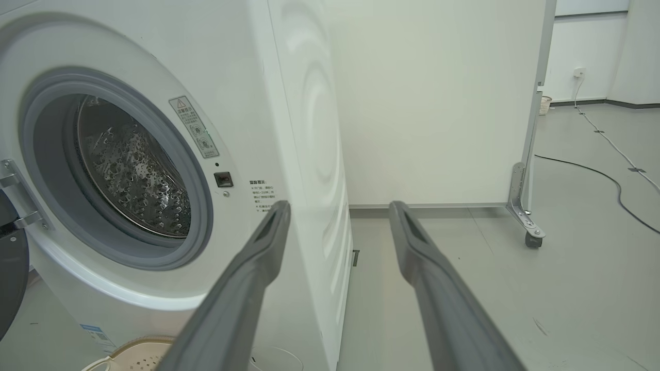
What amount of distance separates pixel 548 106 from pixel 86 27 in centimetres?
326.9

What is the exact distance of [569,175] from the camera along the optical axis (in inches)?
46.18

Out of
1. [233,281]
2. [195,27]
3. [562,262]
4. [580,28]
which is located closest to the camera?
[233,281]

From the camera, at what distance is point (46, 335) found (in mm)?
714

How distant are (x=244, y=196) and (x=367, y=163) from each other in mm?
678

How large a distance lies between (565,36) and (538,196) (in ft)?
8.36

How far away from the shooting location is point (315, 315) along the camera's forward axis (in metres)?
0.41

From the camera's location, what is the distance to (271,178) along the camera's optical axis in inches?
11.96

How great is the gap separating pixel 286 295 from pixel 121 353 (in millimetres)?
384

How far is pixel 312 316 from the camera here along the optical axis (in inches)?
16.35

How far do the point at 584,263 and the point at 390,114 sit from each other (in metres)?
0.74

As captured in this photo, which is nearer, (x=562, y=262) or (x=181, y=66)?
(x=181, y=66)

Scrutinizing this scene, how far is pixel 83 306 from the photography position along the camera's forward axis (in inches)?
20.43

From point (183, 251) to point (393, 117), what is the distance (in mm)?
729

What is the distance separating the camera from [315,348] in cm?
46.3

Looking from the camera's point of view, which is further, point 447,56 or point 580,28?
point 580,28

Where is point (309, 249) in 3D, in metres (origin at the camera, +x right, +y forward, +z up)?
(-0.026, 0.375, -0.066)

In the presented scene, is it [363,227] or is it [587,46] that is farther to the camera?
[587,46]

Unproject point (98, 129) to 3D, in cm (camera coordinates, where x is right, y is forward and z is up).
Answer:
(-43.1, 47.1, 14.1)

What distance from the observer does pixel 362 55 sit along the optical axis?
781mm

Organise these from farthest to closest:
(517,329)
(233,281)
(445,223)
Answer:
(445,223) > (517,329) > (233,281)

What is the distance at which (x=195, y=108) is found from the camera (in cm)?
29.8

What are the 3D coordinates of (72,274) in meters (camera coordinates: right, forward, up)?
(-0.482, 0.467, -0.134)
